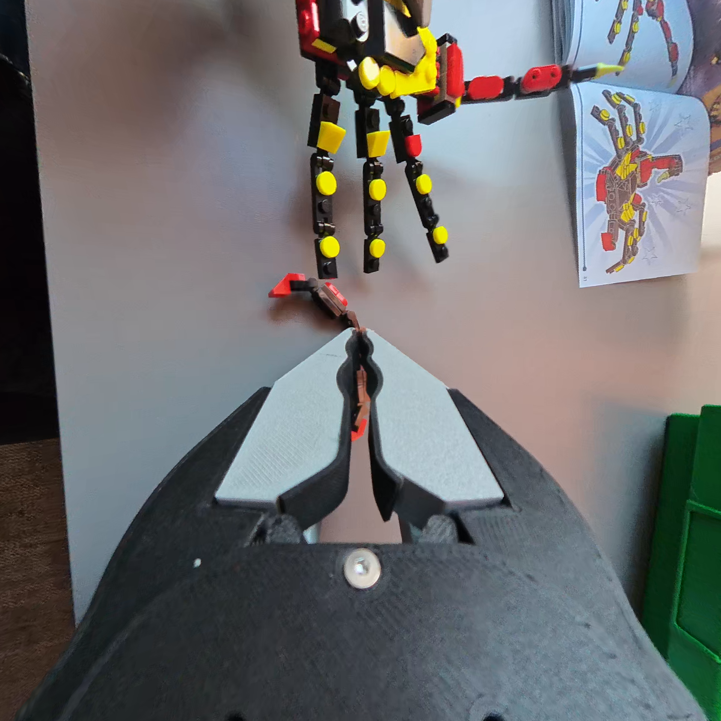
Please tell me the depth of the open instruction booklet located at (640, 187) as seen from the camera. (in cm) Its depth is about 20.2cm.
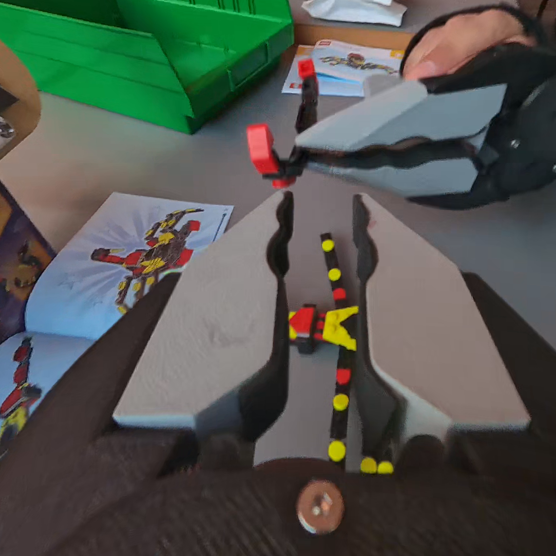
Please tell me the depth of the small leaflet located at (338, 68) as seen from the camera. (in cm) Its depth is about 45.4cm.
